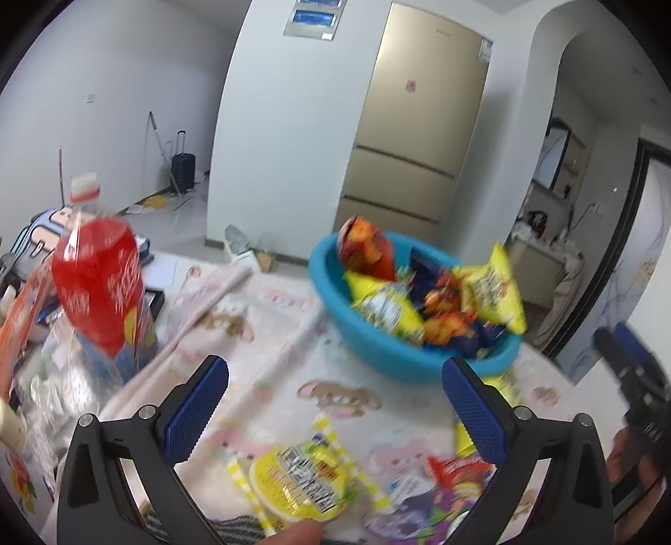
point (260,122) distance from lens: 140.6 cm
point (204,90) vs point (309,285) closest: Point (309,285)
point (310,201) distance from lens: 170.6 cm
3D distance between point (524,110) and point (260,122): 161.6 cm
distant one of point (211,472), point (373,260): Point (373,260)
